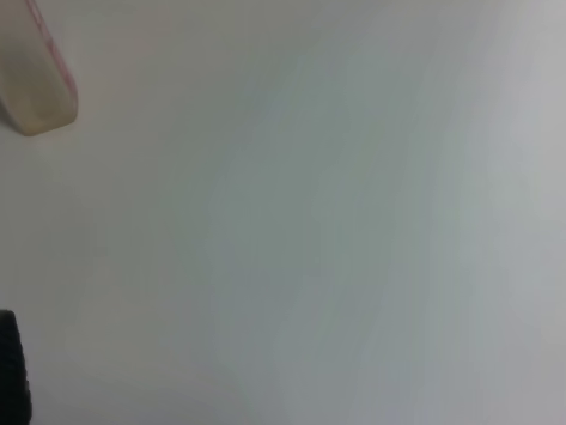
**Question:** Before approaching the bottle at (x=10, y=34), how far must I move horizontally and vertically to be lined up?
Options: left by 6.2 in, up by 0.3 in | right by 6.2 in, up by 0.3 in
**Answer:** left by 6.2 in, up by 0.3 in

**Question:** If the end effector travels 15 in straight along where it's pointed, does it stop short of the bottle at (x=10, y=34)?
Options: Yes | No
**Answer:** No

